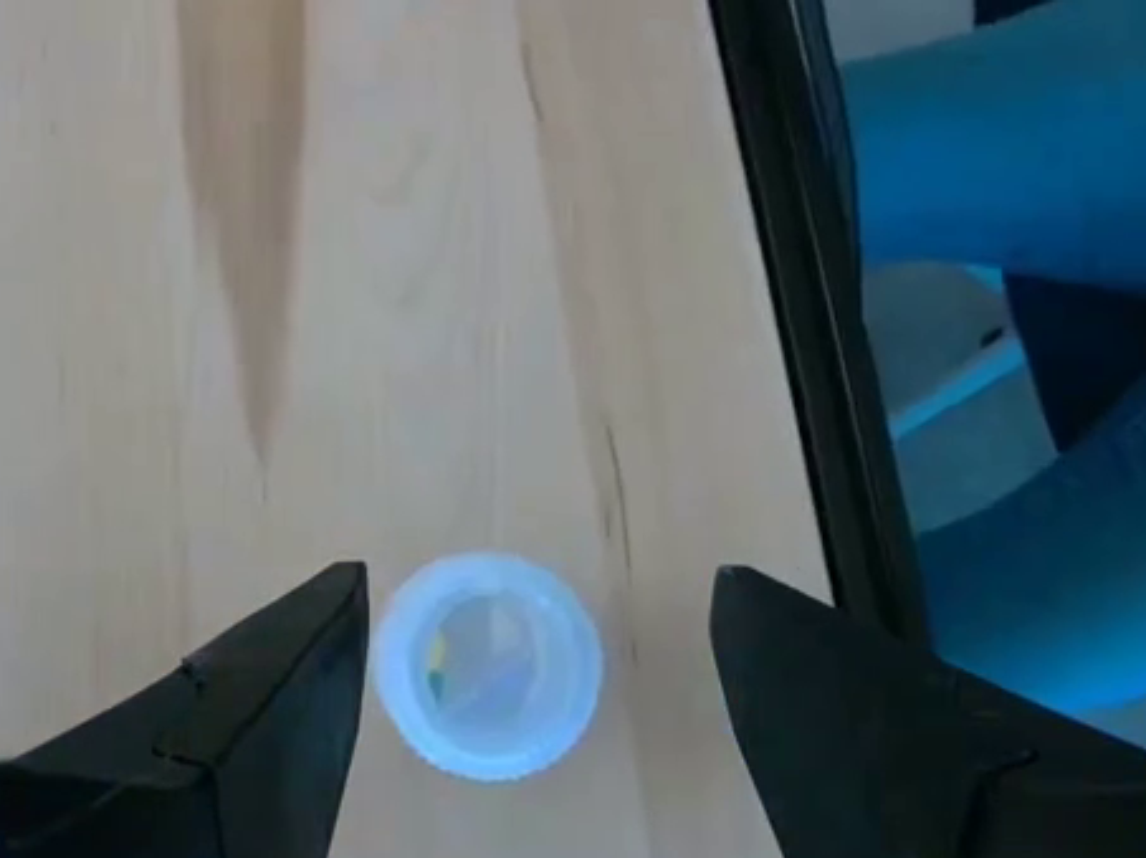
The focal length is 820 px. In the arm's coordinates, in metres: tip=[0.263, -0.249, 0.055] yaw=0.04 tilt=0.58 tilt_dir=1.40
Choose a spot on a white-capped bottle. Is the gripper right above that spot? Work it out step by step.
White-capped bottle: pixel (486, 664)
Spot straight below the gripper: (550, 607)
Error right in the picture ≈ -0.008 m
Error up in the picture ≈ -0.008 m
Picture right, in the arm's axes = (cos(yaw), sin(yaw)) = (cos(0.04), sin(0.04)) = (0.999, 0.040)
Picture up, in the arm's axes = (-sin(yaw), cos(yaw)) = (-0.040, 0.999)
Move = error right × picture right + error up × picture up = -0.008 × (0.999, 0.040) + (-0.008) × (-0.040, 0.999) = (-0.008, -0.008) m
New position = tip + move = (0.263, -0.249) + (-0.008, -0.008) = (0.255, -0.257) m
Distance to move = √((-0.008)² + (-0.008)²) = 0.011 m
Lined up (within 0.02 m)? 0.011 < 0.02, so yes
